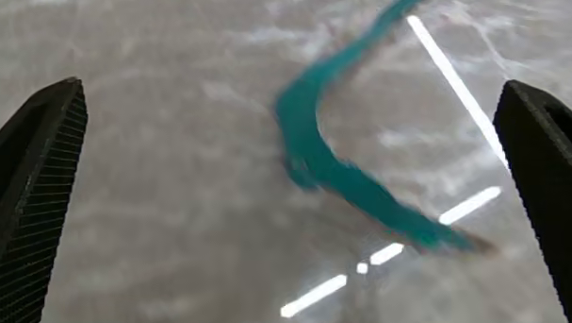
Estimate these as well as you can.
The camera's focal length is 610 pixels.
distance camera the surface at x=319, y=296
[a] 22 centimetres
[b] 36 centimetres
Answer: [a] 22 centimetres
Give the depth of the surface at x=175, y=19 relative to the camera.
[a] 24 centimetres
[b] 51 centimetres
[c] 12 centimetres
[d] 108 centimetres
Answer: [a] 24 centimetres
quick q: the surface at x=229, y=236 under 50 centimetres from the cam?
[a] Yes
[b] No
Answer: [a] Yes
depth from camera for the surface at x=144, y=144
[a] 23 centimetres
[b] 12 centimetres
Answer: [a] 23 centimetres
